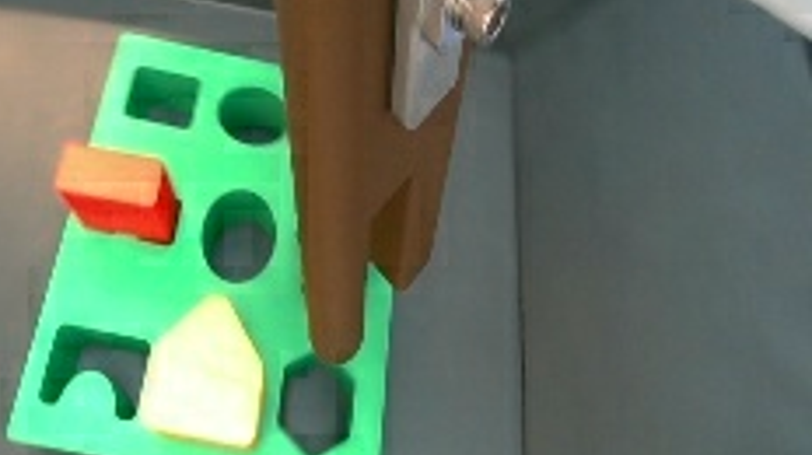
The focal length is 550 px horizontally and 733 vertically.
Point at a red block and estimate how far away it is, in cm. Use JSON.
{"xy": [120, 194], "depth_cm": 33.4}
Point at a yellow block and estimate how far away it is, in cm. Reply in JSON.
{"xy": [204, 379], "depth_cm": 30.3}
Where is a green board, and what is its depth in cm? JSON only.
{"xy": [211, 117], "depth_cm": 41.4}
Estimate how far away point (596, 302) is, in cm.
39.7
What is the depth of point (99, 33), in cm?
48.4
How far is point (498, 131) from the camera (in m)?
0.496
